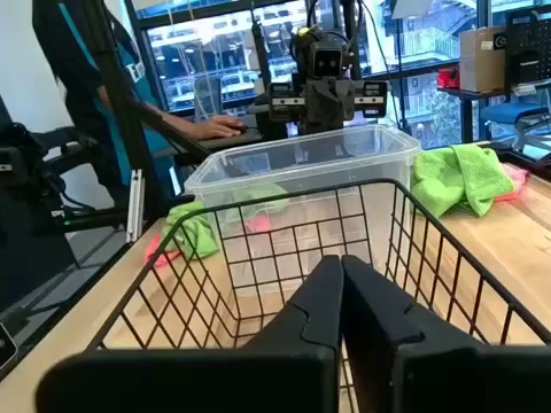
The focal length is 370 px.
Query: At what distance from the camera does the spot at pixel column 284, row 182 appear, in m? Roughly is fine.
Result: ~0.38 metres.
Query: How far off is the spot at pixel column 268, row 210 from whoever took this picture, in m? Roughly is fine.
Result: ~0.39 metres.
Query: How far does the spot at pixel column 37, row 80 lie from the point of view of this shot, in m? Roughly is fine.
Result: ~2.97 metres.
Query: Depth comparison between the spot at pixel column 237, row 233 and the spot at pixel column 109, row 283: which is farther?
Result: The spot at pixel column 109, row 283.
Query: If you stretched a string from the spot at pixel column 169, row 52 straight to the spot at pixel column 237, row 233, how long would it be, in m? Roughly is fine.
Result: ~3.70 metres.
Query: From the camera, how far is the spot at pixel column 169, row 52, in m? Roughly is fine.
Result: ~3.64 metres.
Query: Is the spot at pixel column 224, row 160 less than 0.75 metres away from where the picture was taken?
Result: Yes.
